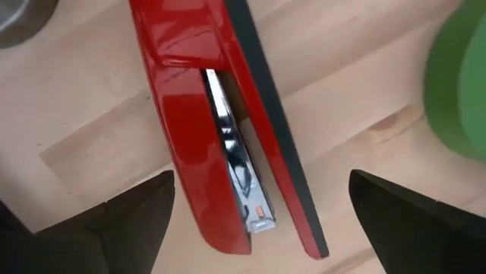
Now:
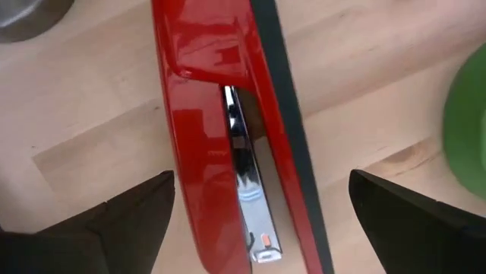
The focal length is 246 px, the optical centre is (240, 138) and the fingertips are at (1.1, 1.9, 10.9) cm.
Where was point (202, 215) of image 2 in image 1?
[202, 201]
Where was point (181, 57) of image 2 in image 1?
[161, 47]
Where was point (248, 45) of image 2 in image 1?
[221, 29]
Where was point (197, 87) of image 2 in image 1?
[180, 73]
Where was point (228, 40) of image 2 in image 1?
[202, 27]
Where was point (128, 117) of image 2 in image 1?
[122, 108]
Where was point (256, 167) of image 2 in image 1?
[245, 148]
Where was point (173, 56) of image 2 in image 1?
[153, 47]
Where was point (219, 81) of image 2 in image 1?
[199, 65]
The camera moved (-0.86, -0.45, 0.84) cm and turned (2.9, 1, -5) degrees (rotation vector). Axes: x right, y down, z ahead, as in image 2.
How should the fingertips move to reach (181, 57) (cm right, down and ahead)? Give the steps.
Same point in image 1: (161, 47)
Lens distortion: small
With the camera's turn undone = (161, 47) rotated by (-2.9, -1, 5) degrees = (165, 54)
Parallax in x = 165 - 181 = -16 px
Pixels from centre = 165 - 240 = -75 px
Depth = (focal length * move right - pixels from centre * move ahead) / parallax = (246 * (-0.86) - (-75) * 0.84) / (-16) = (-211.56 - (-63)) / (-16) = -148.56 / (-16) = 9.3 cm
Right of the camera = (x - centre x) * depth / focal length = (181 - 240) * 9.3 / 246 = -2.2 cm
Down from the camera = (y - centre y) * depth / focal length = (57 - 138) * 9.3 / 246 = -3.1 cm
From the fingertips = (right, down, depth) - fingertips = (-2.2, -3.1, 9.3) - (1.1, 1.9, 10.9) = (-3.3, -5.0, -1.6) cm
Between the fingers? no
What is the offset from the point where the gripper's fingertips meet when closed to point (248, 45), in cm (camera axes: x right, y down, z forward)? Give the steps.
Same point in image 1: (221, 29)
Lens distortion: small
With the camera's turn undone = (221, 29) rotated by (-2.9, -1, 5) degrees = (226, 42)
Parallax in x = 226 - 248 = -22 px
Pixels from centre = 226 - 240 = -14 px
Depth = (focal length * move right - pixels from centre * move ahead) / parallax = (246 * (-0.86) - (-14) * 0.84) / (-22) = (-211.56 - (-11.76)) / (-22) = -199.8 / (-22) = 9.1 cm
Right of the camera = (x - centre x) * depth / focal length = (248 - 240) * 9.1 / 246 = 0.3 cm
Down from the camera = (y - centre y) * depth / focal length = (45 - 138) * 9.1 / 246 = -3.4 cm
From the fingertips = (right, down, depth) - fingertips = (0.3, -3.4, 9.1) - (1.1, 1.9, 10.9) = (-0.8, -5.3, -1.8) cm
Between the fingers? no
